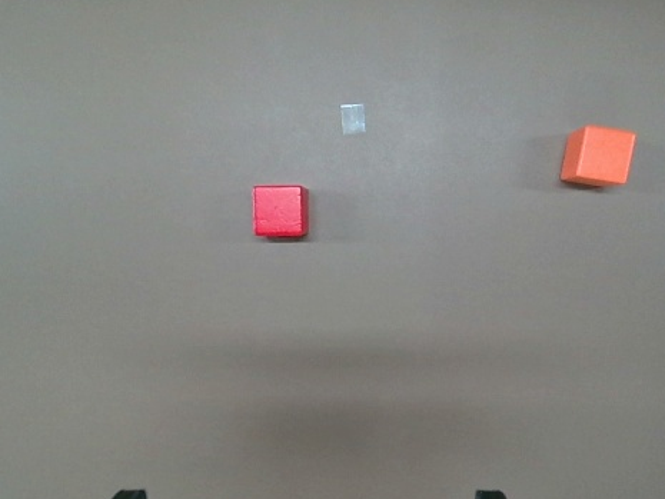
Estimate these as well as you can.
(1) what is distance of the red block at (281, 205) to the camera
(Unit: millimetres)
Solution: 545mm
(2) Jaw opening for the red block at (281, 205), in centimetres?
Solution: 5cm
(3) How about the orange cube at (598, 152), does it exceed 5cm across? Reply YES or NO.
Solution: YES
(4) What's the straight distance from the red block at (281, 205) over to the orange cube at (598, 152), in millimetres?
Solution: 309mm
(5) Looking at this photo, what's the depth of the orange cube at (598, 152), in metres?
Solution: 0.53m
